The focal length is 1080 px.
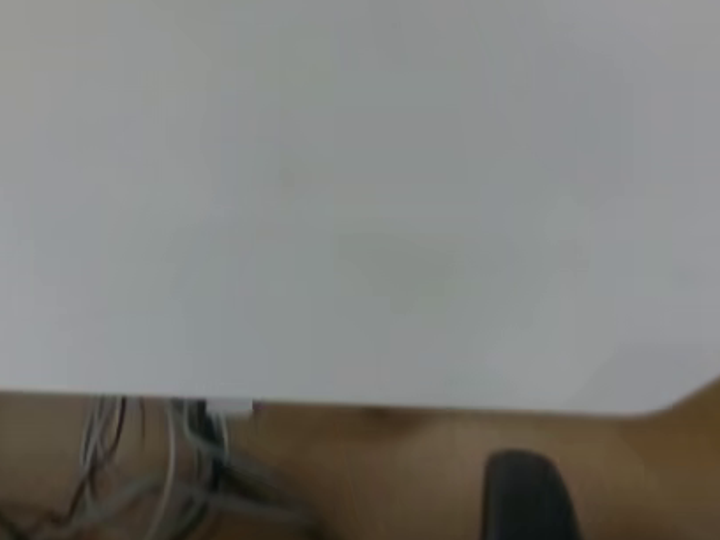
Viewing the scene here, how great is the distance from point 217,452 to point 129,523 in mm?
120

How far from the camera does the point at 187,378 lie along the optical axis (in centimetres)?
46.0

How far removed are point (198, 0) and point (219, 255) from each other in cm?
11.7

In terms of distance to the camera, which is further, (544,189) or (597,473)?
(597,473)

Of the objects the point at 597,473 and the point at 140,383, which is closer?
the point at 140,383

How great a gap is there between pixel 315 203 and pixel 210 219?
0.046 m

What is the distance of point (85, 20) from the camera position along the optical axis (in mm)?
488

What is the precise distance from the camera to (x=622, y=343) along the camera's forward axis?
0.453 m

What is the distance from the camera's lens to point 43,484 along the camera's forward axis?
1164 millimetres

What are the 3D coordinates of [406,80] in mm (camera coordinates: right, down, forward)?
(21, -84, 477)

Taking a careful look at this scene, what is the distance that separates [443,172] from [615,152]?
0.241 ft

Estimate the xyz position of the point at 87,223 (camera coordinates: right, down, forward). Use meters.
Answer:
(-0.119, -0.021, 0.473)

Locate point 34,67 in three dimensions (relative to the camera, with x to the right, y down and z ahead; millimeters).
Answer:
(-146, -91, 486)

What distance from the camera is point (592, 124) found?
0.470 metres

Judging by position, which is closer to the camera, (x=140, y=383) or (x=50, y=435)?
(x=140, y=383)

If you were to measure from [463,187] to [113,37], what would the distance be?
0.171 metres

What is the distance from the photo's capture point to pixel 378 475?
1150mm

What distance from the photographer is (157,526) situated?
115.1 cm

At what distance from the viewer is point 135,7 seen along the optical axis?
0.488 metres

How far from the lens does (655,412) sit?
0.449 meters

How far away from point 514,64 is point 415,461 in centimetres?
73.6
